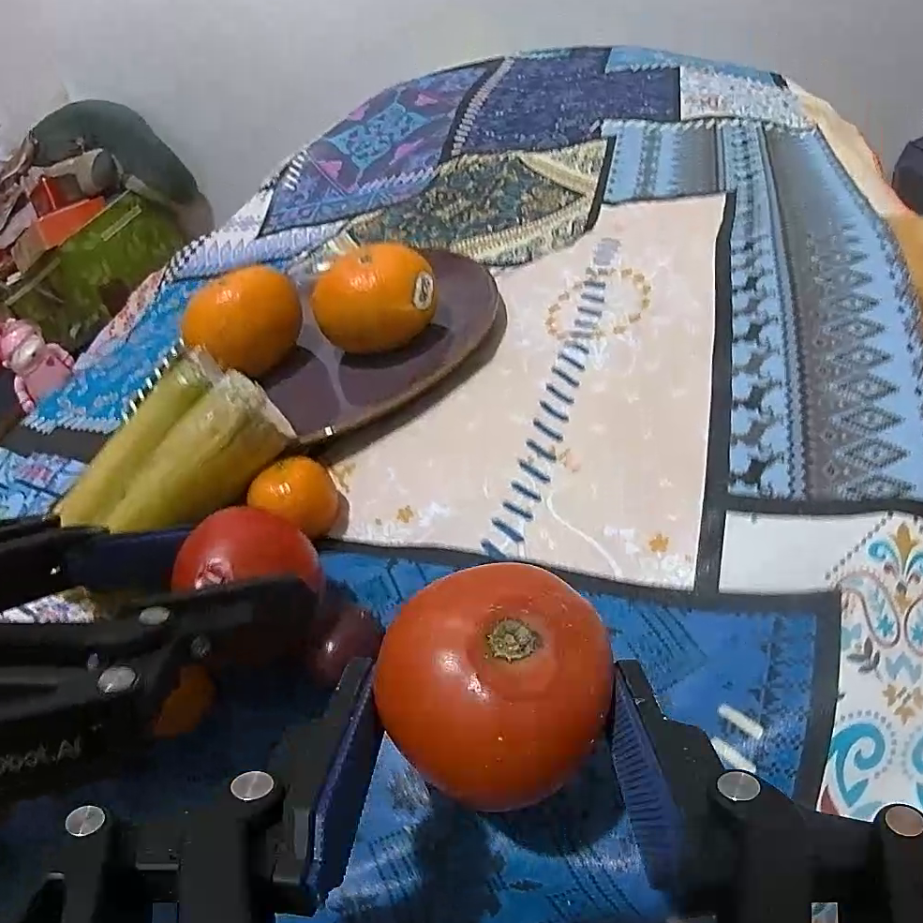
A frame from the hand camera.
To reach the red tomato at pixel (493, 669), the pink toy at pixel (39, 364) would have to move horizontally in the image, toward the right.
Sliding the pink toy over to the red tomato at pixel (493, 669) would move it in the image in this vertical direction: down.
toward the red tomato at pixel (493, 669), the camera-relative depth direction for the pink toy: closer
